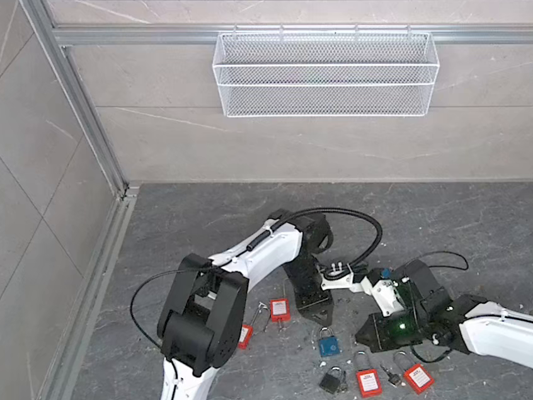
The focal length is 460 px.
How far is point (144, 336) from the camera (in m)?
0.569
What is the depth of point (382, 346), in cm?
78.1
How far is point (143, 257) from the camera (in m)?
1.086
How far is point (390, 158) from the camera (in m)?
1.216
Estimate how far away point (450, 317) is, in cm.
65.9
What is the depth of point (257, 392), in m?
0.884
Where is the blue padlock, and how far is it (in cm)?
(329, 345), 93.0 cm
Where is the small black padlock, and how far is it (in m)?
(331, 381), 0.892 m
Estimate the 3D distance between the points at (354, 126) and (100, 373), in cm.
77.8
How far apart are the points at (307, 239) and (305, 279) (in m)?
0.112
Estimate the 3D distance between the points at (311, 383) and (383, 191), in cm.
54.2
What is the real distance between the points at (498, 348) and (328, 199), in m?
0.680
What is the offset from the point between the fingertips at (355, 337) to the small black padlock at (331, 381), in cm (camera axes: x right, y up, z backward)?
-4.7, -8.6, -0.6
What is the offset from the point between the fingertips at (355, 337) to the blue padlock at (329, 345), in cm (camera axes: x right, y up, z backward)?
-4.9, -2.6, -4.4
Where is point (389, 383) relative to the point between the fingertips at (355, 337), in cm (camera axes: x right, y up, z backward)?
6.6, -9.0, -0.3
